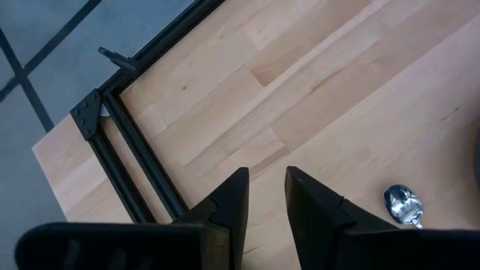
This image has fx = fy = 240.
**Question:** Work out how far the metal spoon @ (403, 205) is from the camera's viewpoint. (Unit: cm)
**Answer:** 27.7 centimetres.

**Question:** Hey, how wide's the metal spoon @ (403, 205) in cm?
**Answer:** 5.1 centimetres.

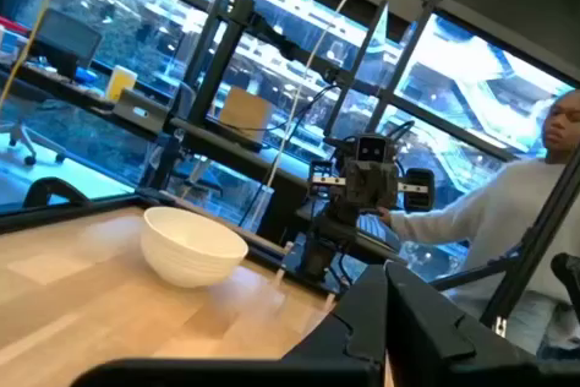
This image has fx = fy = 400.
**Question:** Work out how far the bowl @ (181, 261) is from the camera's viewpoint. (Unit: cm)
**Answer:** 51.7 centimetres.

**Question:** Hey, how wide's the bowl @ (181, 261) in cm?
**Answer:** 13.1 centimetres.

